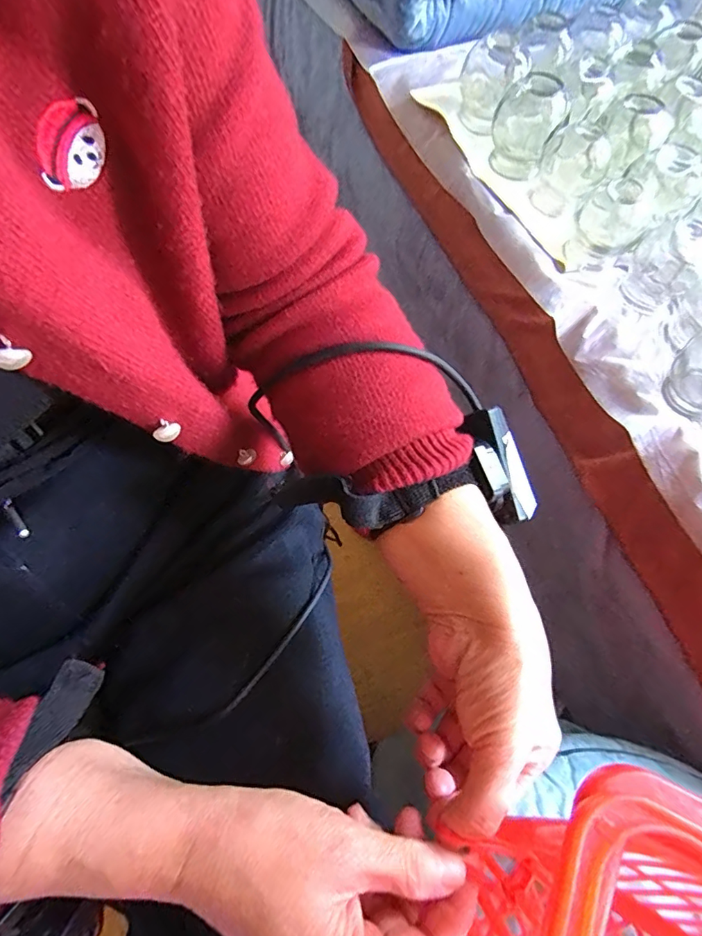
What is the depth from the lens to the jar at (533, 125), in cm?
49.7
